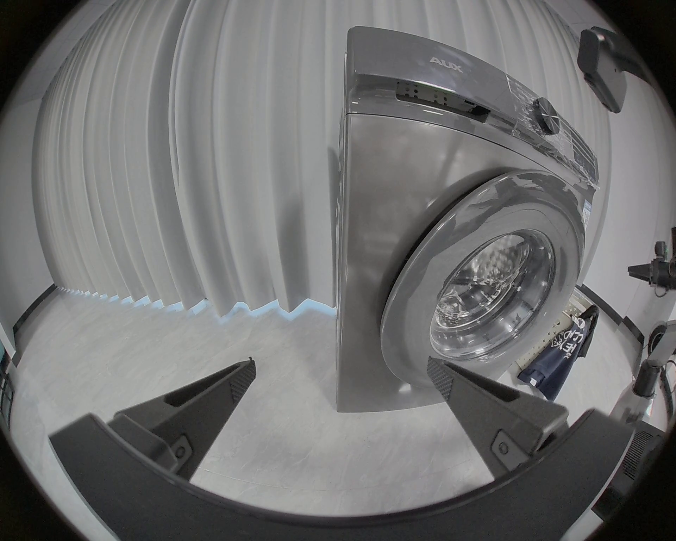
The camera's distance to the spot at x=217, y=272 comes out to 80.3 cm.
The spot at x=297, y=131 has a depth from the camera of 57.5 cm.
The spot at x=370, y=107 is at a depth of 15.1 cm.
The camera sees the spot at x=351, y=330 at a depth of 30.1 cm.
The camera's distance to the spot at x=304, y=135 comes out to 58.2 cm.
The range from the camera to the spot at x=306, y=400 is 54.0 cm.
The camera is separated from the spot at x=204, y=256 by 72.4 cm.
